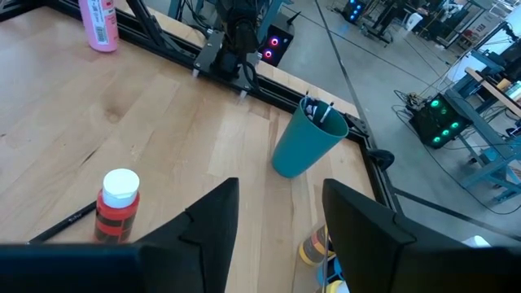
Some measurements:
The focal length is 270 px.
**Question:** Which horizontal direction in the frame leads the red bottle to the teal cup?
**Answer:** Right.

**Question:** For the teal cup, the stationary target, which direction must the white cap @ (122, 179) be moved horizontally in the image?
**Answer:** Right.

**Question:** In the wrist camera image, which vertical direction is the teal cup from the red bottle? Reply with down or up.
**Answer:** Up.

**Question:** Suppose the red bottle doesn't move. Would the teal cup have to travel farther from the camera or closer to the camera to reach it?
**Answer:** Closer.

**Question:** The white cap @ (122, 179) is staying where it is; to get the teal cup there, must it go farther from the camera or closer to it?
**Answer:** Closer.

